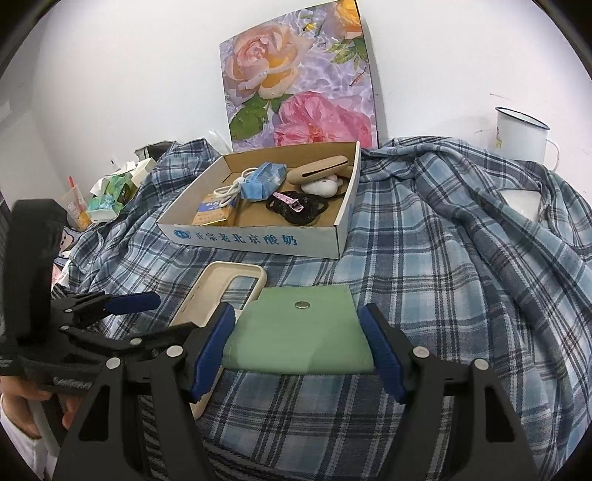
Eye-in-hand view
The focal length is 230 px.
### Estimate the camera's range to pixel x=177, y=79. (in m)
The camera is 0.432m from pixel x=177, y=79.

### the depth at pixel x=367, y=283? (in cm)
About 17.1cm.

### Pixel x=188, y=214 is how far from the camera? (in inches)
I'd say 12.2in.

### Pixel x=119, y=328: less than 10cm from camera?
No.

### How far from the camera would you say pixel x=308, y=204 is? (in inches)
9.6in or so.

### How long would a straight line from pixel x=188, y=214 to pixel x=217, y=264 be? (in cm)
approx 13.1cm

